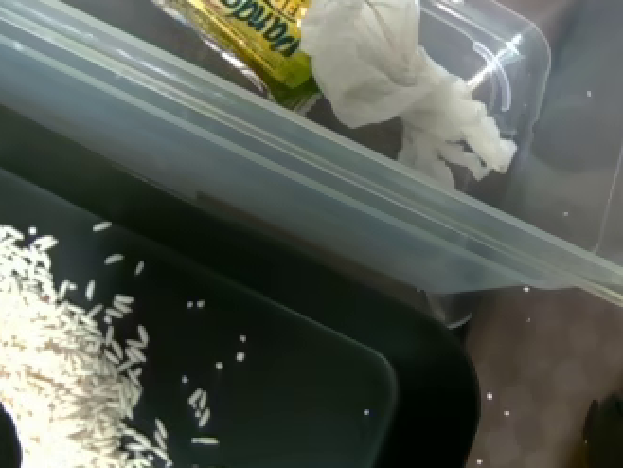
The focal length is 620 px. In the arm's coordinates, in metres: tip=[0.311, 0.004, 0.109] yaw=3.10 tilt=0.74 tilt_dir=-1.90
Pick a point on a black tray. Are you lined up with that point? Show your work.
Black tray: at (351, 355)
Where the gripper would land if it went straight down: (205, 398)
Offset right in the image ~ 0.051 m
Offset up in the image ~ 0.015 m
Image right, in the arm's axes = (cos(yaw), sin(yaw)) = (cos(3.10), sin(3.10)) = (-0.999, 0.042)
Image up, in the arm's axes = (-sin(yaw), cos(yaw)) = (-0.042, -0.999)
Move = offset right * image right + offset up * image up = 0.051 * (-0.999, 0.042) + 0.015 * (-0.042, -0.999) = (-0.052, -0.013) m
New position = tip + move = (0.311, 0.004) + (-0.052, -0.013) = (0.259, -0.009) m
Distance to move = sqrt((-0.052)**2 + (-0.013)**2) = 0.054 m
Lined up (within 0.02 m)? 0.054 >= 0.02, so no
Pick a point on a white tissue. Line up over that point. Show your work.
White tissue: at (379, 78)
Where the gripper would land if it went straight down: (205, 398)
Offset right in the image ~ 0.044 m
Offset up in the image ~ 0.098 m
Image right, in the arm's axes = (cos(yaw), sin(yaw)) = (cos(3.10), sin(3.10)) = (-0.999, 0.042)
Image up, in the arm's axes = (-sin(yaw), cos(yaw)) = (-0.042, -0.999)
Move = offset right * image right + offset up * image up = 0.044 * (-0.999, 0.042) + 0.098 * (-0.042, -0.999) = (-0.048, -0.096) m
New position = tip + move = (0.311, 0.004) + (-0.048, -0.096) = (0.263, -0.092) m
Distance to move = sqrt((-0.048)**2 + (-0.096)**2) = 0.107 m
Lined up before moving (within 0.02 m)? 0.107 >= 0.02, so no
